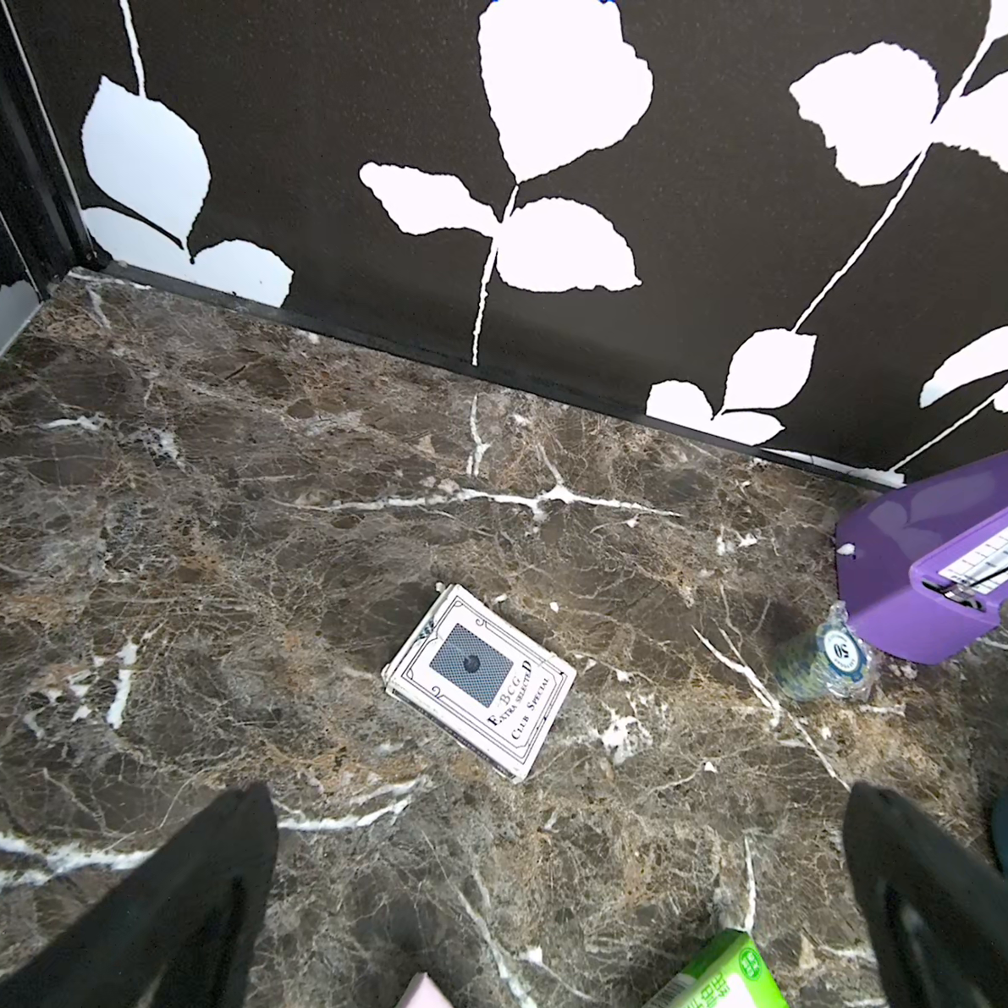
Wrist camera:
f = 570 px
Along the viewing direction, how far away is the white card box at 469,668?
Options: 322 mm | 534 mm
322 mm
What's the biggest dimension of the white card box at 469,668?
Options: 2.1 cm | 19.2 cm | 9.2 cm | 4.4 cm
9.2 cm
